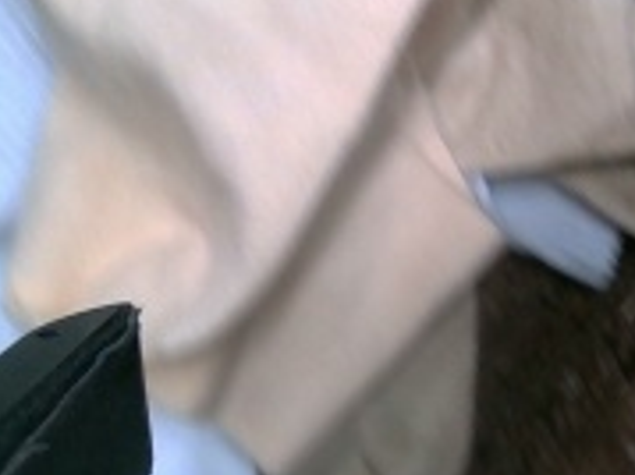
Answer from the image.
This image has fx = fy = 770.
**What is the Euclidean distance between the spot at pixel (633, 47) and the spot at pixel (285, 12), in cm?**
8.7

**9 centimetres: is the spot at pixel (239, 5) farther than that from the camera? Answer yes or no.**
Yes

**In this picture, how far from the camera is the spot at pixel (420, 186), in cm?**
18.3

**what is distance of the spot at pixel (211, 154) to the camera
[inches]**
6.6

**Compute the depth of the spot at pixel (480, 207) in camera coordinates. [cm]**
18.7

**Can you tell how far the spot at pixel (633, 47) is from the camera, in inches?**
7.4

